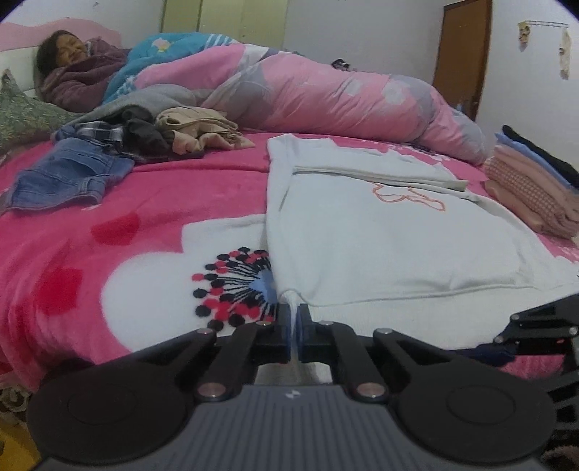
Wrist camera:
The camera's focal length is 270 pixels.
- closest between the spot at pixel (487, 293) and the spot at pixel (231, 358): The spot at pixel (231, 358)
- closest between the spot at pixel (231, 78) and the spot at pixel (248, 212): The spot at pixel (248, 212)
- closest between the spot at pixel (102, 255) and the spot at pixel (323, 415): The spot at pixel (323, 415)
